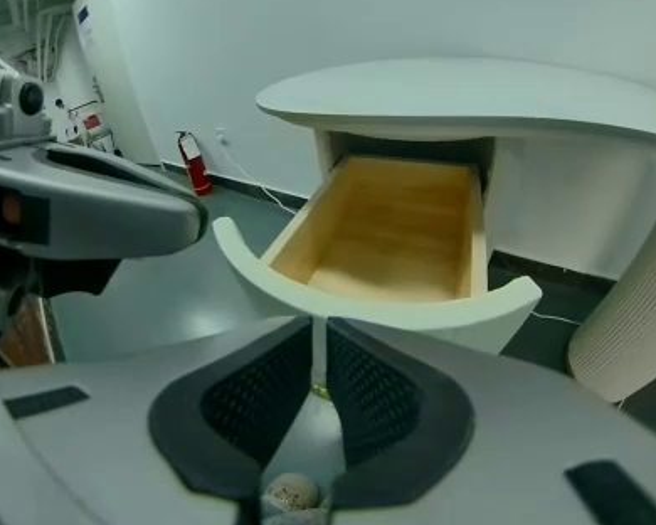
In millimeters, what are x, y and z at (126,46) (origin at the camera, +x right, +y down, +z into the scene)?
(-1625, -1589, 1200)

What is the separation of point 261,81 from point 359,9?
1.835ft

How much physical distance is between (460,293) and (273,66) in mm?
1075

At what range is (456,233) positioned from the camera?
15.15 inches

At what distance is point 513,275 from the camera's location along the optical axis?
930mm

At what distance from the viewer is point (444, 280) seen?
33.9 cm

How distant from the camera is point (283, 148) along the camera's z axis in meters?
1.155

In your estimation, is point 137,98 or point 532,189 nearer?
point 532,189

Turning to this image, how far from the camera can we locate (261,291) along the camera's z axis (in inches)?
6.38

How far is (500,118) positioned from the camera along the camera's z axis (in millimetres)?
165

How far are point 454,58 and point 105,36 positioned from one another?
2.879m

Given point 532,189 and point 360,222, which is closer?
point 360,222

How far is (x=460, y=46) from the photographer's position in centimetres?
49.3

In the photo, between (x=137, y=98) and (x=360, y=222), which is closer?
(x=360, y=222)

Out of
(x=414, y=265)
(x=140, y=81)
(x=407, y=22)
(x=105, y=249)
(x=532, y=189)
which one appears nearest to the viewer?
(x=105, y=249)

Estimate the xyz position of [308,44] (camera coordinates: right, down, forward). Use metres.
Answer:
(-0.069, -0.775, 0.700)

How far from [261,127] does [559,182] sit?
127.2 cm

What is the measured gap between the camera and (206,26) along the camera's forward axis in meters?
0.813

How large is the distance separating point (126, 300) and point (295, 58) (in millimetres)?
1391

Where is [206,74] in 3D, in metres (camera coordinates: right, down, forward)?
(-0.676, -0.981, 1.047)

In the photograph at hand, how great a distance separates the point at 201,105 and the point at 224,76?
34.6 cm

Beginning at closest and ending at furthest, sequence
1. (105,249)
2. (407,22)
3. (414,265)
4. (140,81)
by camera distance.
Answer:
(105,249) → (414,265) → (407,22) → (140,81)

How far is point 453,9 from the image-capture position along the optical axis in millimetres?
425
